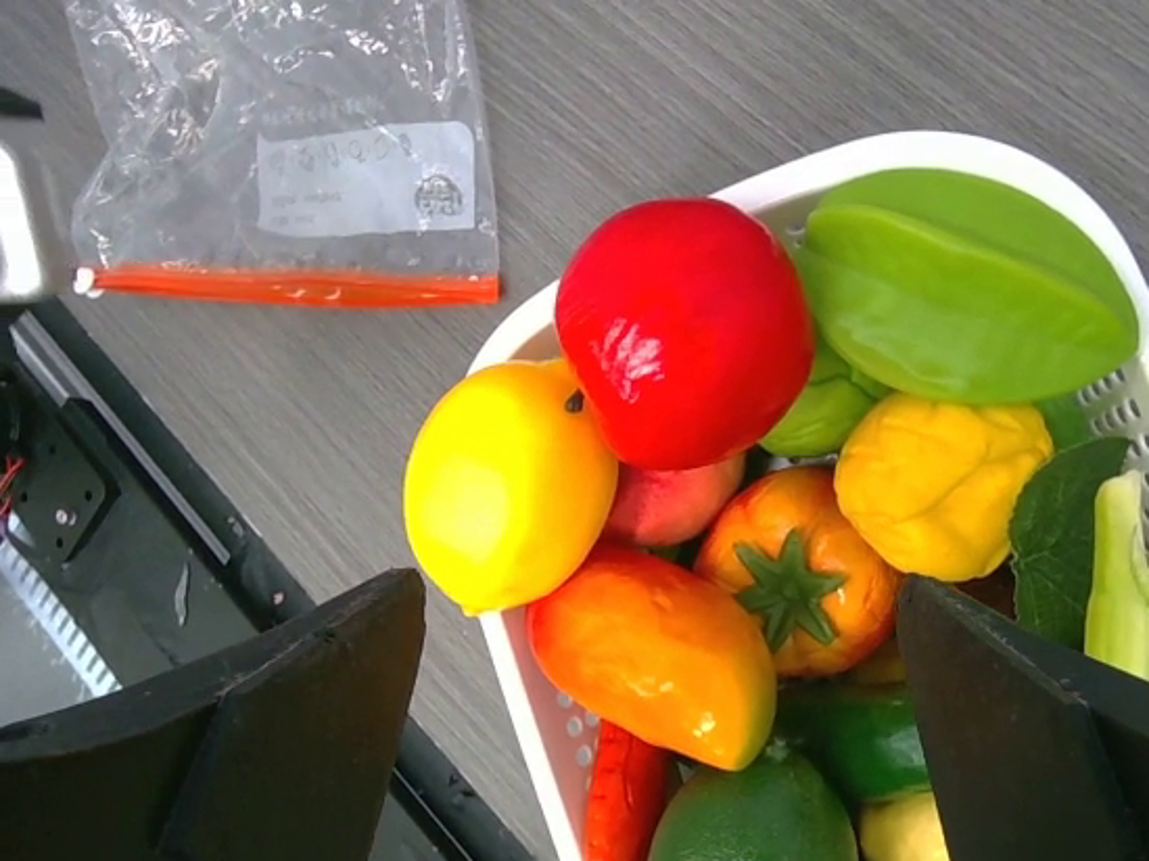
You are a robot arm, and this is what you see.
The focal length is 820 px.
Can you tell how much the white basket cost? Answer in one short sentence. I can't tell the basket's price from a photo.
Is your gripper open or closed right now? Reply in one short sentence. My gripper is open.
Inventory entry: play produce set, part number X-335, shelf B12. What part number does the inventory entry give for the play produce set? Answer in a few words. Part number X-335
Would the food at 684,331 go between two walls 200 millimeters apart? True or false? True.
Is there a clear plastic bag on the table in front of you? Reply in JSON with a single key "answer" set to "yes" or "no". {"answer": "yes"}
